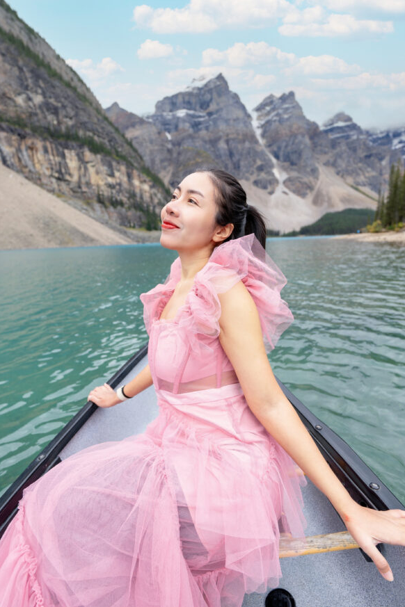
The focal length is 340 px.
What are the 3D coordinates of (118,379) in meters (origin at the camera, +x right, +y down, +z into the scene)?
(-0.92, 0.85, 3.83)

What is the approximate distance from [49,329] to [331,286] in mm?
10859

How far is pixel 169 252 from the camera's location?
4617cm

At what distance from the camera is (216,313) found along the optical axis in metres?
1.38

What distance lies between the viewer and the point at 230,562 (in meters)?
1.24

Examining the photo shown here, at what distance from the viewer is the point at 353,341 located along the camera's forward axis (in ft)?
23.8

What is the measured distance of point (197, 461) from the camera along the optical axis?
136 cm

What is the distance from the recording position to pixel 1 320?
1045cm

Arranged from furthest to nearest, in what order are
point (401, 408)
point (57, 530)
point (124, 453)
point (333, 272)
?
point (333, 272) → point (401, 408) → point (124, 453) → point (57, 530)

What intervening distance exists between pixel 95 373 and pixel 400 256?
24.4 metres

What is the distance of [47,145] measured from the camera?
80.7 meters

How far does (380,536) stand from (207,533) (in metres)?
0.62

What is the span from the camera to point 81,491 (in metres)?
1.26

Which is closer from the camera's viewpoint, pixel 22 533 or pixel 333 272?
pixel 22 533

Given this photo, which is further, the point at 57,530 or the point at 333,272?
the point at 333,272

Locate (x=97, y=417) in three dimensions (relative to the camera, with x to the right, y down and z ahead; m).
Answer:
(-0.96, 1.05, 3.18)

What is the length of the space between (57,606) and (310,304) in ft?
35.4

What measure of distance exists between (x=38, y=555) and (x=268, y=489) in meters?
0.85

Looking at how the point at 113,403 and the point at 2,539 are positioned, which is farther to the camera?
the point at 113,403

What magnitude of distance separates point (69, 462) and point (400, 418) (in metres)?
4.36

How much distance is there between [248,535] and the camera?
1.26 metres

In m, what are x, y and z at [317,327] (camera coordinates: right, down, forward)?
(2.86, 0.61, 8.43)

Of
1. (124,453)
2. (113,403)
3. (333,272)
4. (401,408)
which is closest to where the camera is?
(124,453)
